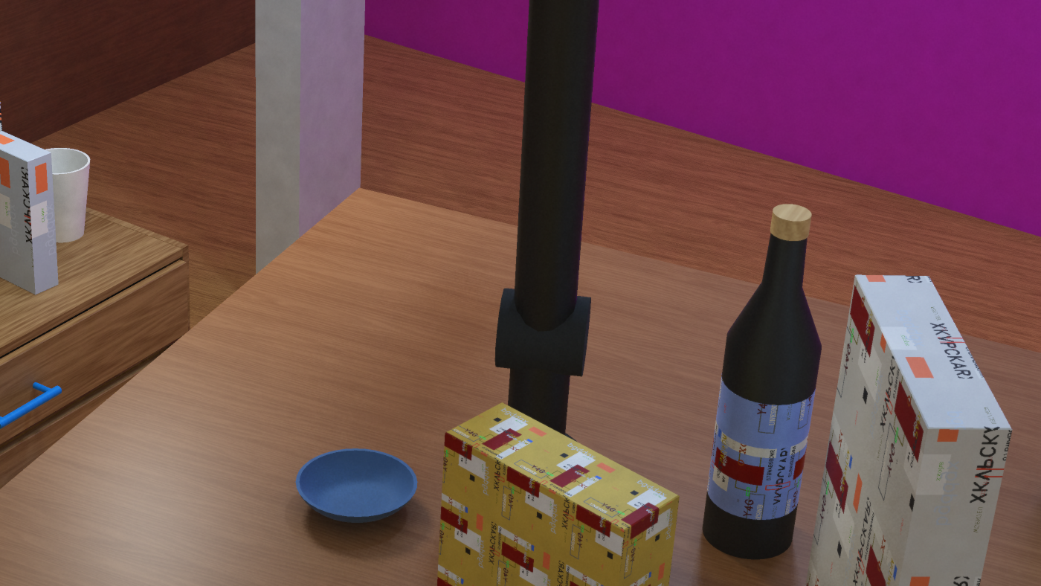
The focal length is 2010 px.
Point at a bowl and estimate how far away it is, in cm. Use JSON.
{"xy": [356, 485], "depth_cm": 171.3}
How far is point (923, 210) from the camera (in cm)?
439.7
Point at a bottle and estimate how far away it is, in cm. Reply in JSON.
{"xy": [765, 404], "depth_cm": 158.9}
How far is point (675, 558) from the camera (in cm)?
165.5
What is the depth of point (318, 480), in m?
1.706
